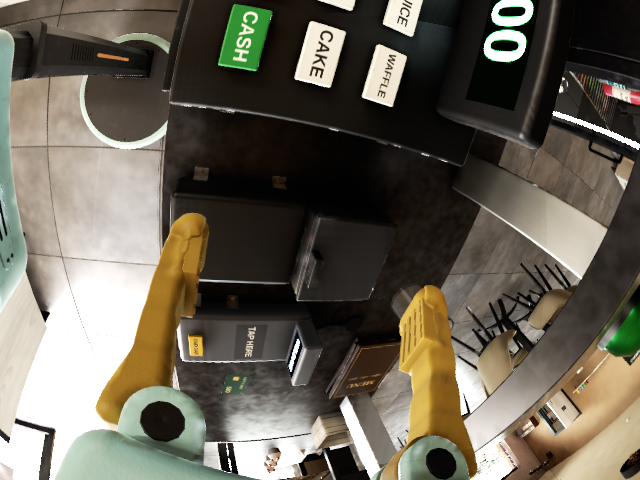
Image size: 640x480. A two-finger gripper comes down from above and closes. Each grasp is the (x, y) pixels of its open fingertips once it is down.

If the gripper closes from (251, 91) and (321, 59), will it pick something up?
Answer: No

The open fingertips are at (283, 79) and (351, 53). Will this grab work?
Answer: Yes

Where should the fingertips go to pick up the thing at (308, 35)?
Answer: [[286, 46], [347, 63]]

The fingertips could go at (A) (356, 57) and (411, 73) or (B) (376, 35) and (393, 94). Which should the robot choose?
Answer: A

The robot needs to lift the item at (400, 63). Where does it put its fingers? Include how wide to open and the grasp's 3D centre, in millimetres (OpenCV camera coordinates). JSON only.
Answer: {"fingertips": [[355, 65], [406, 85]], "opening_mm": 54, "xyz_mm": [55, -143, 220]}

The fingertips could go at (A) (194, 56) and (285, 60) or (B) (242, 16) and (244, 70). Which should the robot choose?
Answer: A

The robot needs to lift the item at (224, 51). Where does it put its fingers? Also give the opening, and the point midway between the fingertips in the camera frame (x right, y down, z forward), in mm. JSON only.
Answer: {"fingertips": [[211, 33], [277, 44]], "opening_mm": 52, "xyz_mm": [-56, -151, 175]}

